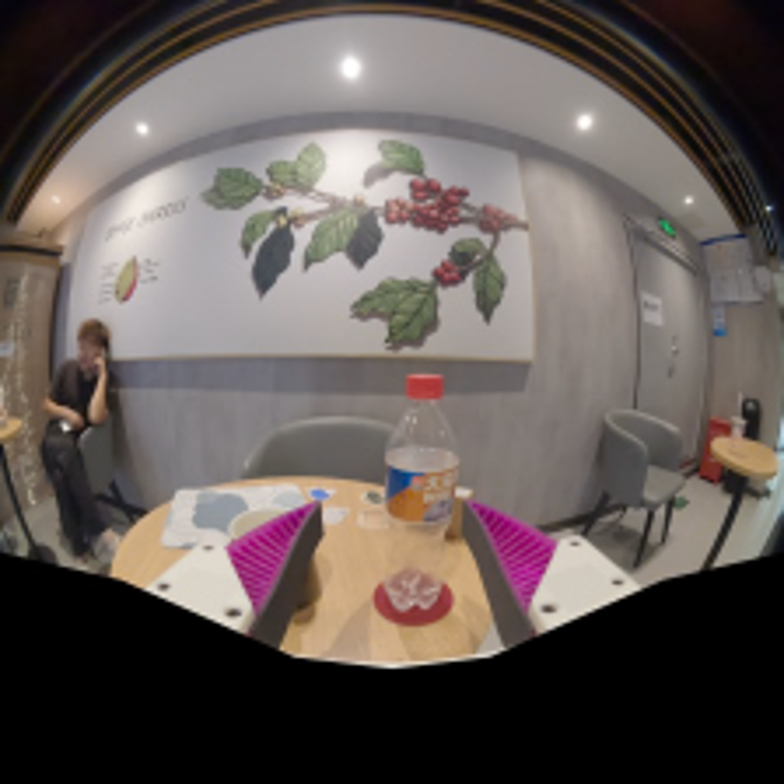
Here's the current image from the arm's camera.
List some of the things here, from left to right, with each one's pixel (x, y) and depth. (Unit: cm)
patterned paper sheet: [194, 516], 40.1 cm
paper cup: [250, 519], 28.4 cm
gray chair: [337, 446], 123.1 cm
round wooden table: [344, 624], 24.1 cm
clear plastic bottle: [421, 460], 22.3 cm
red round coaster: [446, 600], 27.9 cm

